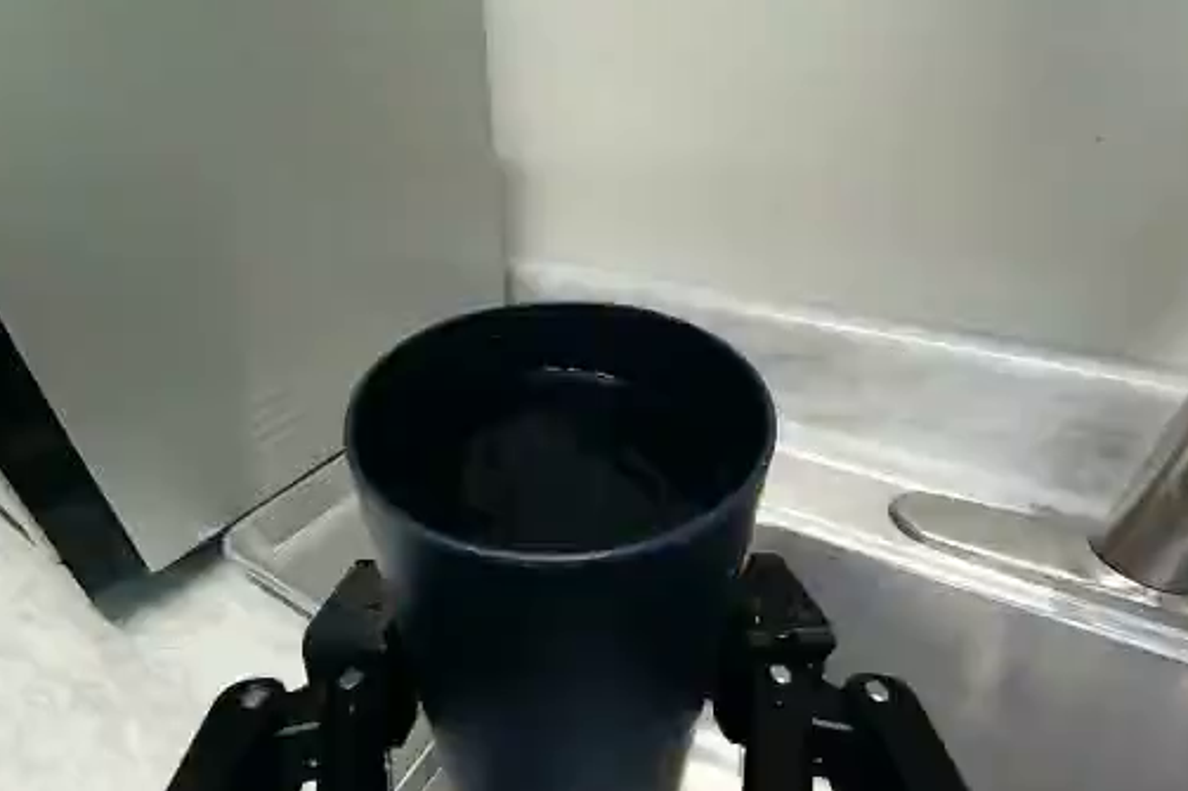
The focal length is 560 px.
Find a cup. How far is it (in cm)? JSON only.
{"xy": [563, 456], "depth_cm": 16.4}
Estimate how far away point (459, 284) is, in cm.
46.4
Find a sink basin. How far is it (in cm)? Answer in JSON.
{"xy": [1130, 768], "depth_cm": 32.3}
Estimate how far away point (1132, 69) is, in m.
0.30
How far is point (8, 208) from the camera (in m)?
0.22
